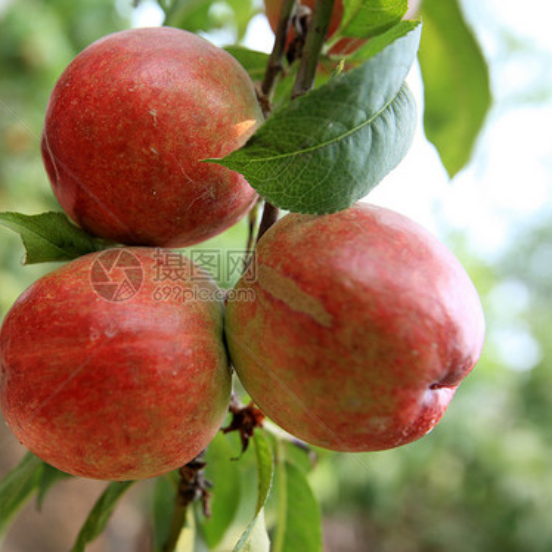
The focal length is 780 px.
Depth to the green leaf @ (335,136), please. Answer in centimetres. 18.4 cm
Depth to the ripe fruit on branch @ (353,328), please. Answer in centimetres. 18.2 cm
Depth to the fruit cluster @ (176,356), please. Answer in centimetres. 20.1 cm
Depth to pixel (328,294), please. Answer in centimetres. 18.6 cm
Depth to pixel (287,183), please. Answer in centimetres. 18.9 cm
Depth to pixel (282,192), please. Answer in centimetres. 19.0 cm
